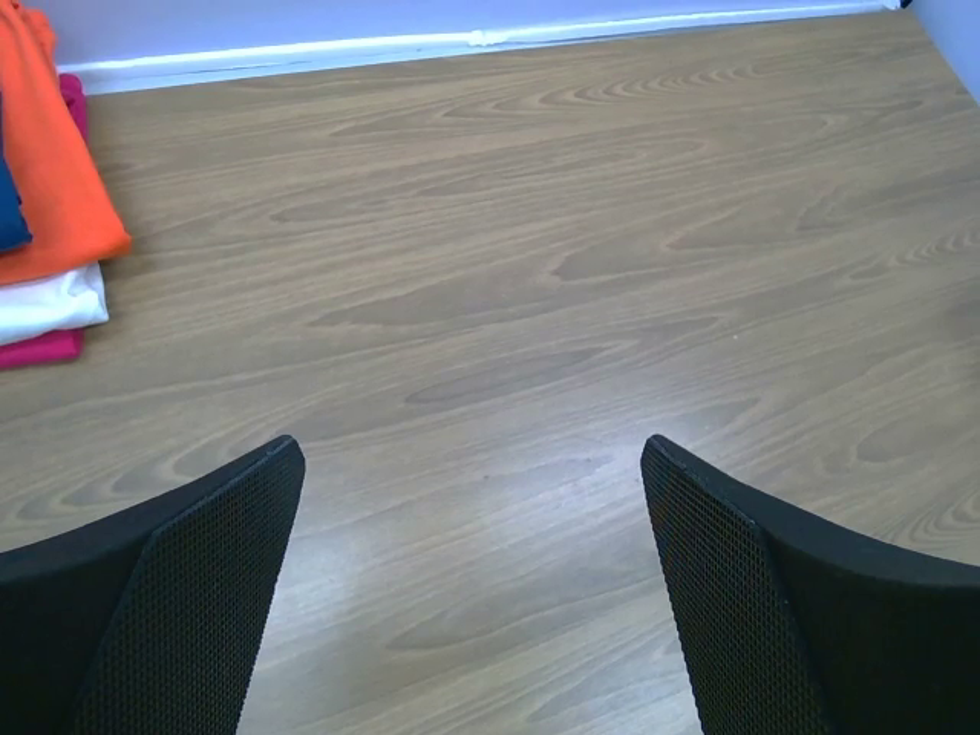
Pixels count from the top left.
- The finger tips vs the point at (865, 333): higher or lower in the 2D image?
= Lower.
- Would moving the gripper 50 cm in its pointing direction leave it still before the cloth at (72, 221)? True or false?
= False.
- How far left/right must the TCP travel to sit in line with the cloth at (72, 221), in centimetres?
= left by 25.7
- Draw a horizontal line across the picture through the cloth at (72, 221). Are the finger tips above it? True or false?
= False.
